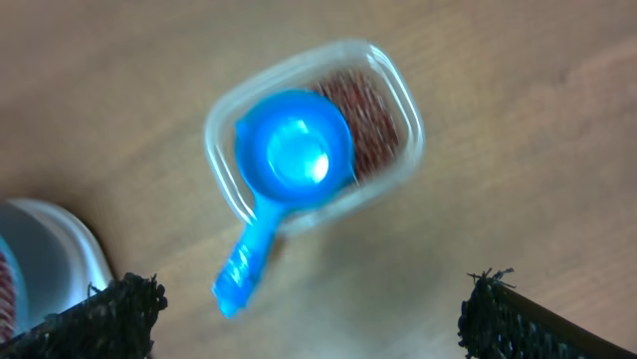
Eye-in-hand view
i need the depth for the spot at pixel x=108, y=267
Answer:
Around 31.6 centimeters.
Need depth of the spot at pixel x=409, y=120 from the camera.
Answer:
Around 24.7 centimeters.
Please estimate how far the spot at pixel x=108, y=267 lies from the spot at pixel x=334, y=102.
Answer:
Around 27.2 centimeters.
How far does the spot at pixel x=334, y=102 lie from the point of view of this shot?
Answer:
Around 27.7 centimeters.
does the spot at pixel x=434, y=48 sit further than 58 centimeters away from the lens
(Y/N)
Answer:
N.
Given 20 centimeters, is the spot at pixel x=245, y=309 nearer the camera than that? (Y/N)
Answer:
N.
